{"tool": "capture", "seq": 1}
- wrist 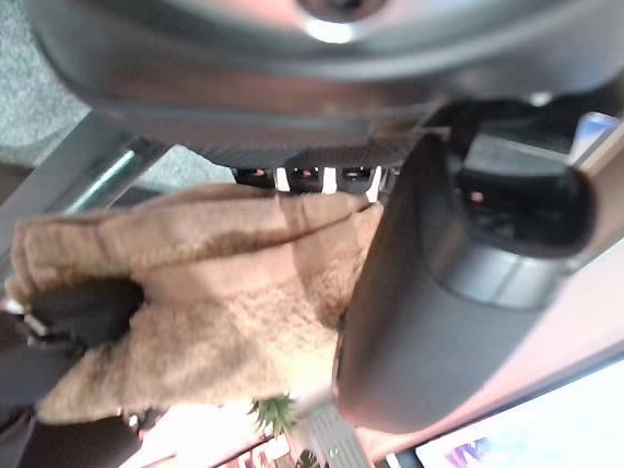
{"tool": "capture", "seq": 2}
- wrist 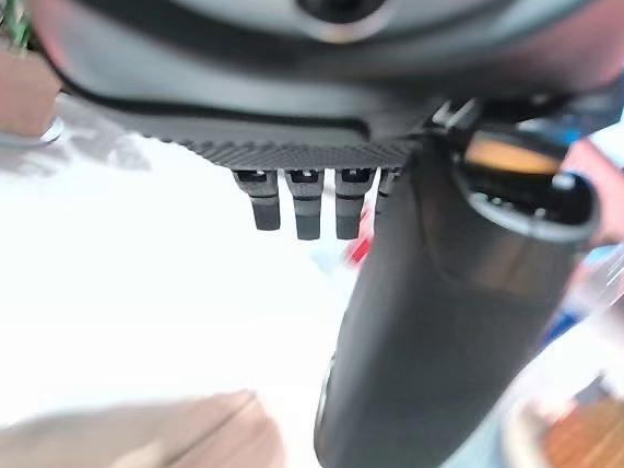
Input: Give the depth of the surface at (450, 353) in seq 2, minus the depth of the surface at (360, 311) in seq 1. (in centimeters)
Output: -2.3 cm
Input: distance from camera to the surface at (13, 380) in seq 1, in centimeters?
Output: About 11.0 cm
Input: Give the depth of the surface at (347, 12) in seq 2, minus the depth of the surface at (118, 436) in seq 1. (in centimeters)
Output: -12.2 cm
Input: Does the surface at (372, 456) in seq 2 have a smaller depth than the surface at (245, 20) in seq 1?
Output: No
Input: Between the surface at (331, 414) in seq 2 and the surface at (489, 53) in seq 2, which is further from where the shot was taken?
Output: The surface at (331, 414) in seq 2
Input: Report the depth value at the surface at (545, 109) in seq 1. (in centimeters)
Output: About 5.2 cm
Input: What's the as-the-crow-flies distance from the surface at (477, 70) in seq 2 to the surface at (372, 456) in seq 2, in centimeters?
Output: About 10.4 cm
